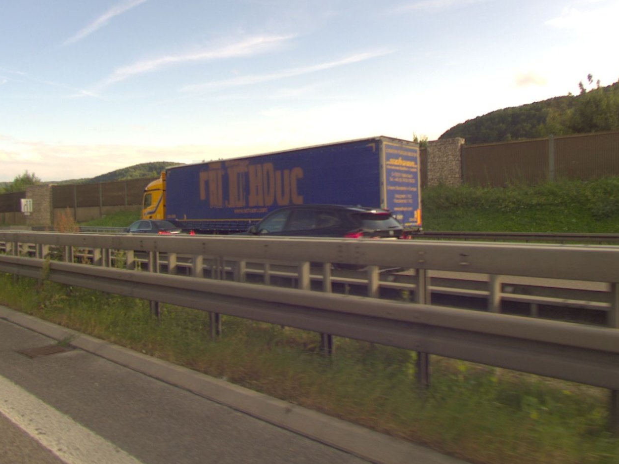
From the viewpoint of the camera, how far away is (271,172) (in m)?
20.3

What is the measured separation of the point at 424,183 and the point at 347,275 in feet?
33.6

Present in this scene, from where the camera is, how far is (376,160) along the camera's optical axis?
16.8 meters

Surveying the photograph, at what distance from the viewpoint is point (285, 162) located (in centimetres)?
1969

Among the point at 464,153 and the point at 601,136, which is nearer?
the point at 464,153

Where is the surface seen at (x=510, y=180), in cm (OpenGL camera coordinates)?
(1139, 284, -2771)

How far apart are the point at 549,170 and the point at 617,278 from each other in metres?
26.4

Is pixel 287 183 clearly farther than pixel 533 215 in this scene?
No

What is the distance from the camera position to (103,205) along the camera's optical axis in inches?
2281

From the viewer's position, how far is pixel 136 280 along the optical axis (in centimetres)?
1193

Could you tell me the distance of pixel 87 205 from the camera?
59.5 meters

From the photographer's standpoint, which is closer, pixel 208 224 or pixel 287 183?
pixel 287 183

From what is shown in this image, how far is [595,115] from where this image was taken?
26.9m

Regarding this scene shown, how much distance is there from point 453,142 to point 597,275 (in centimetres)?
1450

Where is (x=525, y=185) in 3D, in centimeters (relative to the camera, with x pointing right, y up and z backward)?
(1169, 249, -2646)

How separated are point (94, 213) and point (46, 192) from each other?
9.85 meters

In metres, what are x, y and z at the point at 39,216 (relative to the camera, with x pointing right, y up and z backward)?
(-35.13, 1.97, -64.64)

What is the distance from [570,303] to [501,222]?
21.9m

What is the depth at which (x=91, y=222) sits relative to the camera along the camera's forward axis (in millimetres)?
58483

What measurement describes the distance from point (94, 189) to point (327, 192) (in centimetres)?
4827

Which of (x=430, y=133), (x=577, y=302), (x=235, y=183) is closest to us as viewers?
(x=577, y=302)

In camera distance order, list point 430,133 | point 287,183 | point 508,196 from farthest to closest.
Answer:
1. point 508,196
2. point 287,183
3. point 430,133

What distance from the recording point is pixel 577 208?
22.9 metres
